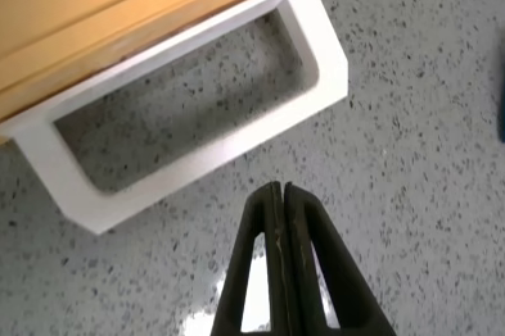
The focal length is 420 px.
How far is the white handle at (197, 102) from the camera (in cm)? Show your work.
True span ~ 14.4 cm
Edge pixels: (42, 182), (334, 33)
Span in pixels = sqrt((334 - 42)**2 + (182 - 33)**2) = 328 px
Depth = focal length * true span / span in pixels = 420 * 14.4 / 328 = 18.4 cm
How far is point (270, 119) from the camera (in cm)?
18.9
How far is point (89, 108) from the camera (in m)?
0.209
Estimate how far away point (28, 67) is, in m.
0.131
